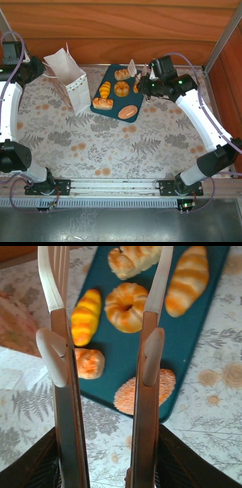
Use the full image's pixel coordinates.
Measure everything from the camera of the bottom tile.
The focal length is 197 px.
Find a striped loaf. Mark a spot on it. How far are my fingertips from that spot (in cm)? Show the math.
Where the fingertips would meet: pixel (107, 434), depth ≈ 9.6 cm
Striped loaf: pixel (187, 279), depth ≈ 32.7 cm
Ahead = object depth - fingertip depth = 32.7 - 9.6 = 23.1 cm
Right of the fingertips ≈ 13.9 cm
Down from the fingertips ≈ -18.3 cm
Distance = √(ahead² + right² + down²) = √(23.1² + 13.9² + (-18.3)²) = 32.6 cm
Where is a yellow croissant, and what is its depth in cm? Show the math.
Position in the image: (86, 316)
Edges: (81, 347), (89, 289)
Size in the image = √((89 - 81)² + (347 - 289)²) = 59 px
Real size ≈ 12.4 cm
Depth = focal length · real size / size in the image = 197 · 12.4 / 59 = 41.4 cm
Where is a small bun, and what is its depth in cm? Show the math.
Position in the image: (90, 363)
Edges: (90, 349), (90, 379)
Size in the image = 379 - 349 = 30 px
Real size ≈ 5.9 cm
Depth = focal length · real size / size in the image = 197 · 5.9 / 30 = 38.7 cm
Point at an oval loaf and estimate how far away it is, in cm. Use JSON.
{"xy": [164, 387], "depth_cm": 31.5}
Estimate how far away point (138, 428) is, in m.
0.08
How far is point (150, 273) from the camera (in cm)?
39.2
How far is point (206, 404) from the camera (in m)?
0.33
